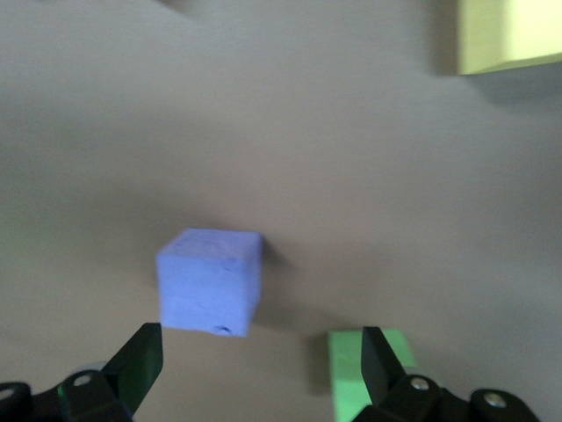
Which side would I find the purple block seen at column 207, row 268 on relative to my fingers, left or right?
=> left
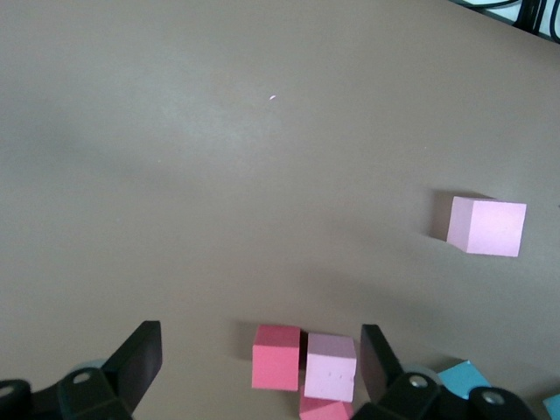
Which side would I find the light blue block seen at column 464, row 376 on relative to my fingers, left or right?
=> right
